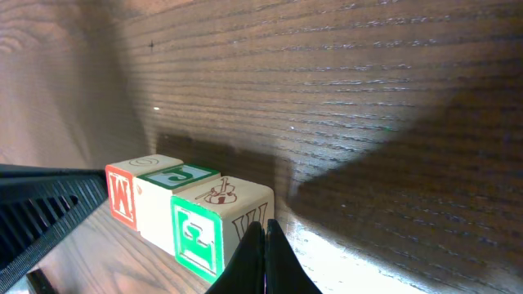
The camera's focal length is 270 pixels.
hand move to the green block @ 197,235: Left 22 mm, then up 1 mm, then forward 3 mm.
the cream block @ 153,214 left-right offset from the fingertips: Left 45 mm.
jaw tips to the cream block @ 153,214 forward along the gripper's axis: 19 mm.
